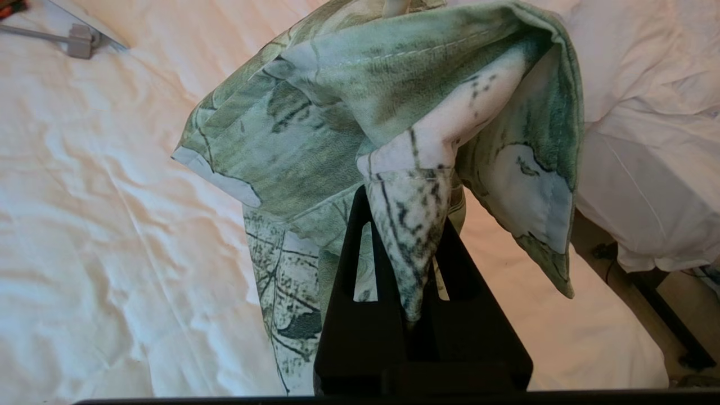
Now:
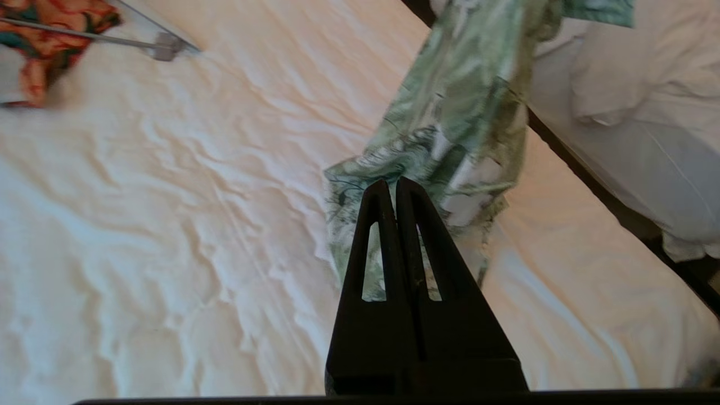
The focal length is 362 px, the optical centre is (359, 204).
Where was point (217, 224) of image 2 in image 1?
[133, 265]
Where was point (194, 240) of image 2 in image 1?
[103, 285]
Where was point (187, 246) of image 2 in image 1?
[92, 293]
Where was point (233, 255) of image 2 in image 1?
[149, 302]
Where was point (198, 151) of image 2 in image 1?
[116, 173]
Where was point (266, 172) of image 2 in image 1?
[196, 199]
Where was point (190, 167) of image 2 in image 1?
[104, 194]
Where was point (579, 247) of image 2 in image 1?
[534, 282]
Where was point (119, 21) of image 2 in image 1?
[24, 6]
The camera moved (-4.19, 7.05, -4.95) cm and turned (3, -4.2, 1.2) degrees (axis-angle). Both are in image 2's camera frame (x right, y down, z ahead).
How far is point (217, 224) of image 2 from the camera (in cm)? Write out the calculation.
Same point in image 1: (133, 265)
Lens distortion: small
Corrected for the turn = (133, 265) rotated by (-3, 4.2, -1.2) degrees = (168, 286)
Disparity in y = 286 - 224 = 62 px
Pixels from centre = 286 - 204 = 82 px
Depth = (focal length × move down - pixels from centre × move ahead) / disparity = (362 × 7.05 - 82 × (-4.95)) / 62 = (2552.1 - (-405.9)) / 62 = 2958 / 62 = 47.7 cm
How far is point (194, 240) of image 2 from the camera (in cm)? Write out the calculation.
Same point in image 1: (103, 285)
Lens distortion: small
Corrected for the turn = (103, 285) rotated by (-3, 4.2, -1.2) degrees = (140, 306)
Disparity in y = 306 - 240 = 66 px
Pixels from centre = 306 - 204 = 102 px
Depth = (focal length × move down - pixels from centre × move ahead) / disparity = (362 × 7.05 - 102 × (-4.95)) / 66 = (2552.1 - (-504.9)) / 66 = 3057 / 66 = 46.3 cm
